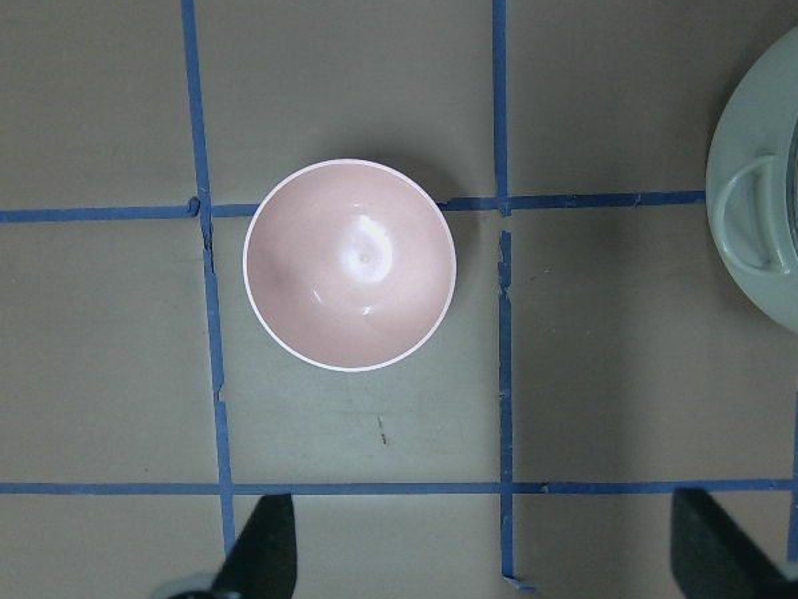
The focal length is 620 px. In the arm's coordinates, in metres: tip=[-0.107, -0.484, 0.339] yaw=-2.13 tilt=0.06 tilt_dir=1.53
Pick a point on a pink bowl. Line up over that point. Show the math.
Pink bowl: pixel (351, 258)
Where the gripper would land: (467, 300)
Error right in the picture ≈ -0.092 m
Error up in the picture ≈ 0.036 m
Picture right, in the arm's axes = (cos(yaw), sin(yaw)) = (cos(-2.13), sin(-2.13)) = (-0.531, -0.848)
Picture up, in the arm's axes = (-sin(yaw), cos(yaw)) = (0.848, -0.531)
Move = error right × picture right + error up × picture up = -0.092 × (-0.531, -0.848) + 0.036 × (0.848, -0.531) = (0.079, 0.059) m
New position = tip + move = (-0.107, -0.484) + (0.079, 0.059) = (-0.028, -0.425) m
Distance to move = √(0.079² + 0.059²) = 0.099 m
Lined up to begin with (within 0.02 m)? 0.099 ≥ 0.02, so no
